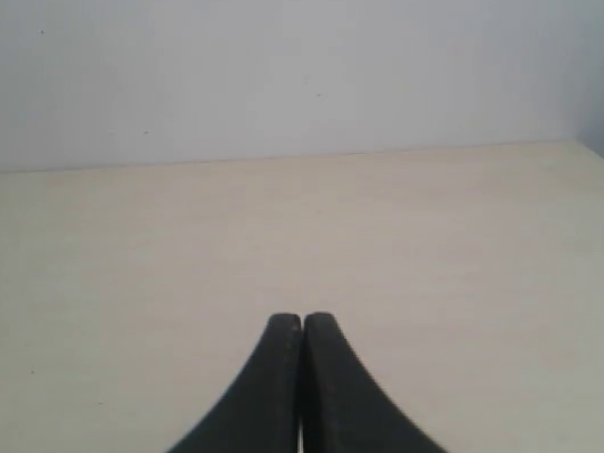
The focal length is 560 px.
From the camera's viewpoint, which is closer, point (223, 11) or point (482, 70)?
point (223, 11)

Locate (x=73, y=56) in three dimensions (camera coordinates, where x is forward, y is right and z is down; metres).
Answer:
(0.618, -0.254, -0.189)

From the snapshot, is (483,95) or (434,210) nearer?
(434,210)

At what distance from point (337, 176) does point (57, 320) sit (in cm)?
34.2

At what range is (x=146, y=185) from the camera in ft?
2.12

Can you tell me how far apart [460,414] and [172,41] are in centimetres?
47.9

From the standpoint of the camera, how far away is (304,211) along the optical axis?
58.5 cm

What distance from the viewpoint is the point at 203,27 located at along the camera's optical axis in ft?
2.01

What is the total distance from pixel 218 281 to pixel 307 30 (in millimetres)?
310

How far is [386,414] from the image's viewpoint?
0.264 feet

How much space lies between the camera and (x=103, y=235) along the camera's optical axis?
0.55 metres

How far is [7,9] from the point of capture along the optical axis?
0.59 metres

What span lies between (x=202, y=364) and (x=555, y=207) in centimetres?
39.8

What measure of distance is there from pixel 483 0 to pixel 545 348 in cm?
40.1

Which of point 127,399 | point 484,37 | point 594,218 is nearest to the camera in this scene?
point 127,399

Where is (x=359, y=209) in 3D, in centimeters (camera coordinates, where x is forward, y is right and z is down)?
(58.8, 6.0, -1.8)

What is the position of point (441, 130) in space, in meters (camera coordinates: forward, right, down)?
(0.705, 0.176, -0.121)

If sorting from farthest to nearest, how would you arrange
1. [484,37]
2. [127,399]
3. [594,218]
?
[484,37], [594,218], [127,399]

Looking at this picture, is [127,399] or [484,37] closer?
[127,399]

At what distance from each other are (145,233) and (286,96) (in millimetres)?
236

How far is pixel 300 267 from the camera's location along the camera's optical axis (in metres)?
0.50

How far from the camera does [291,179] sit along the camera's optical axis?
651mm

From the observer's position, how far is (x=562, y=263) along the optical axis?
500mm
